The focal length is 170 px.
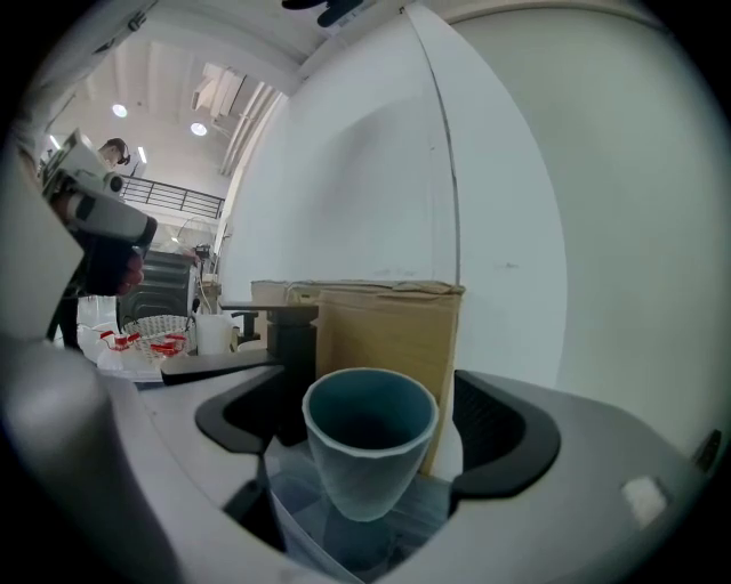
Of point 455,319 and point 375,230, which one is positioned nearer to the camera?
point 455,319

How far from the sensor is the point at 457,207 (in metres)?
0.170

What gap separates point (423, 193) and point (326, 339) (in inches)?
9.72

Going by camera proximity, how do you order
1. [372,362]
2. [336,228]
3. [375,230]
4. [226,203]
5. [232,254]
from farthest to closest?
1. [226,203]
2. [232,254]
3. [336,228]
4. [375,230]
5. [372,362]

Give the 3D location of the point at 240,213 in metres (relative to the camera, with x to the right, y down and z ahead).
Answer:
(-1.053, -0.619, 1.179)

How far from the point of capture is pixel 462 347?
0.144 metres

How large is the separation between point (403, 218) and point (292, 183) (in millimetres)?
486

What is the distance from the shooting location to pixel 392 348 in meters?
0.173

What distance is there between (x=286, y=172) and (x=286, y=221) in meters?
0.278

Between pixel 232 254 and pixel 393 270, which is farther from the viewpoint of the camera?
pixel 232 254

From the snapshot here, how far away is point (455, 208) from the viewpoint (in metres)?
0.172

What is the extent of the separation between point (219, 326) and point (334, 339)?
3.361 feet

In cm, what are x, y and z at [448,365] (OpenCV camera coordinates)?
(7.1, 6.8, 13.6)

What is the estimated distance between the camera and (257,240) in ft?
2.245

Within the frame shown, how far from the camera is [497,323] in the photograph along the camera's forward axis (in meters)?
0.128

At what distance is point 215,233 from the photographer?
4.508 metres

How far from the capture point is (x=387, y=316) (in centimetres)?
18.0

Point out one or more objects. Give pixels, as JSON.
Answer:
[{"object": "grey-blue cup", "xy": [368, 451]}]
